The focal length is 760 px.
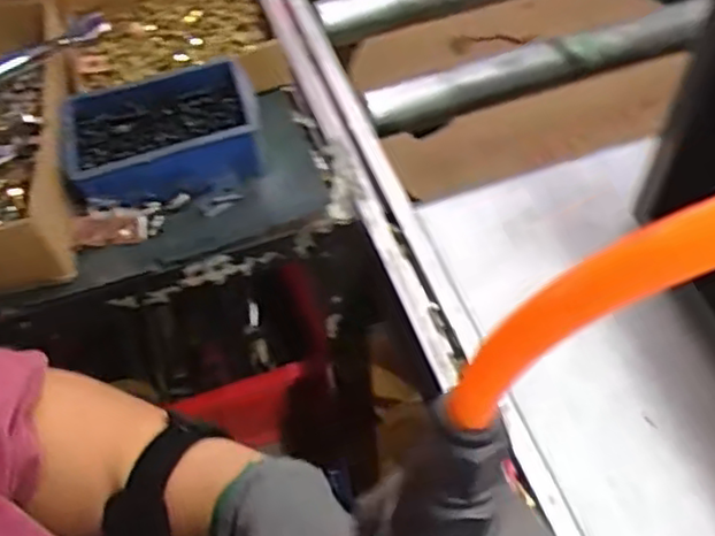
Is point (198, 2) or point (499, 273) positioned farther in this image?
point (198, 2)

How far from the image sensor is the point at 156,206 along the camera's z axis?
56.5 centimetres

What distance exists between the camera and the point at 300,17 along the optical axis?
2.402ft

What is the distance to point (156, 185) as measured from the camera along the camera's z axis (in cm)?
55.9

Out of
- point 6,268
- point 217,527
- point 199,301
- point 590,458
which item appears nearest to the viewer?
point 217,527

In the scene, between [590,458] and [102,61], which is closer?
[590,458]

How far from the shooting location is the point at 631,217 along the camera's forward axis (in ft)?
1.808

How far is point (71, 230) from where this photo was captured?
1.782ft

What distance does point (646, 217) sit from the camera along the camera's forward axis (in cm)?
54.9

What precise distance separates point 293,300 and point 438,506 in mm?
770

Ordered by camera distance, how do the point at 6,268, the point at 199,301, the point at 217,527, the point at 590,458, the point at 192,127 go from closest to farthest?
the point at 217,527 → the point at 590,458 → the point at 6,268 → the point at 192,127 → the point at 199,301

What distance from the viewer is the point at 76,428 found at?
348 mm

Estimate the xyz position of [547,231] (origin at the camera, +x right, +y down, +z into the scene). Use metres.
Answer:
(0.142, -0.027, 0.566)

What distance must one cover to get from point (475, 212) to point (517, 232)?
0.037 meters

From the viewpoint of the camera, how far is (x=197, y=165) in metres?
0.556

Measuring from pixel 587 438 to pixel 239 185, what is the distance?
12.02 inches

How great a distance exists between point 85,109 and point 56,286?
140 millimetres

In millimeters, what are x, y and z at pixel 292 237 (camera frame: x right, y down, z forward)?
(-48, -22, 555)

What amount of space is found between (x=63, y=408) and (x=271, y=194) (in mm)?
260

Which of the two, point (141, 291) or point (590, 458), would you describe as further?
point (141, 291)

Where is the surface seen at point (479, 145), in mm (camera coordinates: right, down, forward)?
(135, -135, 836)

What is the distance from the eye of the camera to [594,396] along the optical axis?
0.472 metres

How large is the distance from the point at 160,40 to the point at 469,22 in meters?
0.371
